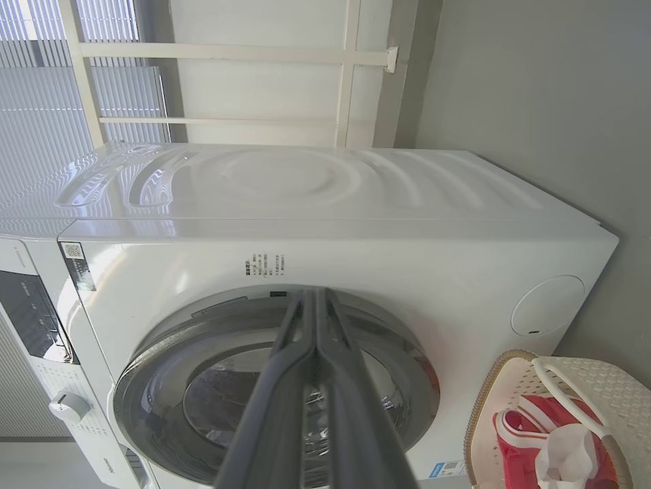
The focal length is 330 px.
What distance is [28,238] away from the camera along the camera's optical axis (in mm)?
295

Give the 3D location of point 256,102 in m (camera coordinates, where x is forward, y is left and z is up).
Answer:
(1.039, 0.219, 0.452)

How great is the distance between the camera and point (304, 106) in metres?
1.06

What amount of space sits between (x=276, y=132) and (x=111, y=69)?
0.52m

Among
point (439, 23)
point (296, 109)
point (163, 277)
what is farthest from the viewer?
point (296, 109)

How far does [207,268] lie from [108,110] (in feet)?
3.20

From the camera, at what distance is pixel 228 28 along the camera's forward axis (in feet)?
3.04

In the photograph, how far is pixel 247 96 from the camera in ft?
3.37

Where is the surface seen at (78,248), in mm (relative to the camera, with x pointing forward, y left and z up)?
(300, 238, -4)

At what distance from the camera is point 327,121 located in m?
1.10

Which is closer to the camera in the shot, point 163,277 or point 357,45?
point 163,277

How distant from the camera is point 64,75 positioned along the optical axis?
3.135ft

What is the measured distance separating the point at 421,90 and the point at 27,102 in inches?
48.28

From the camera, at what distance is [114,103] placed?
97.6 centimetres

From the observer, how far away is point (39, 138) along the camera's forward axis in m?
1.02

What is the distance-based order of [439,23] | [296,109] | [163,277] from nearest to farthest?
[163,277] → [439,23] → [296,109]

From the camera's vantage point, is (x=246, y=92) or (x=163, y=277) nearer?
(x=163, y=277)

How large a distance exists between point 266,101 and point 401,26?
443mm

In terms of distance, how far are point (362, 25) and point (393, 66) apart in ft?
0.53

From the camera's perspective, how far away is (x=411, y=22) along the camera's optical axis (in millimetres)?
865

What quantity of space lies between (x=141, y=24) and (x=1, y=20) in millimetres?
439

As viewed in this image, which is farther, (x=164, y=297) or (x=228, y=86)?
(x=228, y=86)

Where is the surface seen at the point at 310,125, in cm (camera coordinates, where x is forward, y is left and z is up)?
(108.4, 5.1, 38.8)
